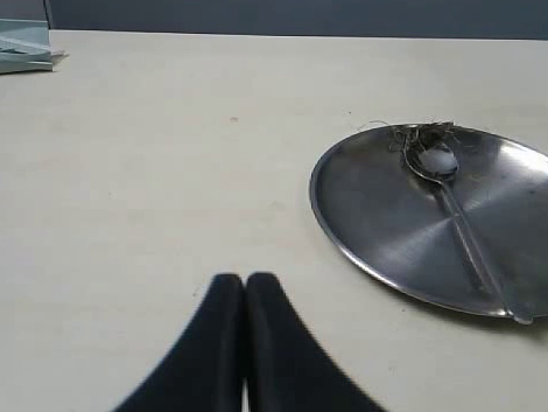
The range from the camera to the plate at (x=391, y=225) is 40 centimeters.
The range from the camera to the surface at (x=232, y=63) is 60 centimeters.
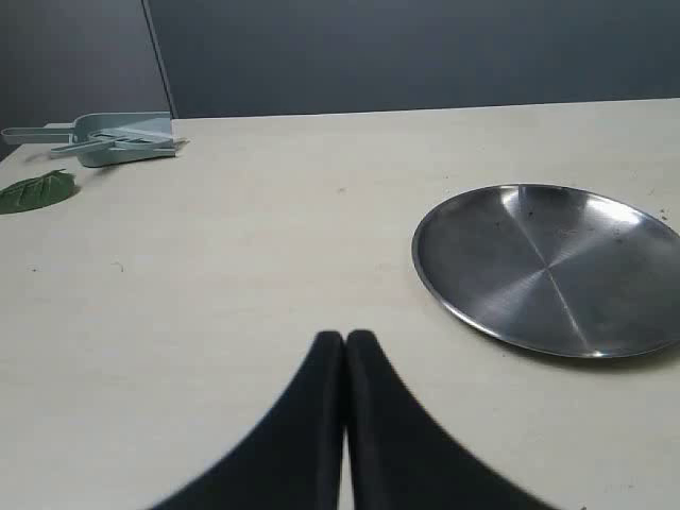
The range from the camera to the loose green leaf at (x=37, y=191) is 53 centimeters.
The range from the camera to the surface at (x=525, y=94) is 96 centimeters.
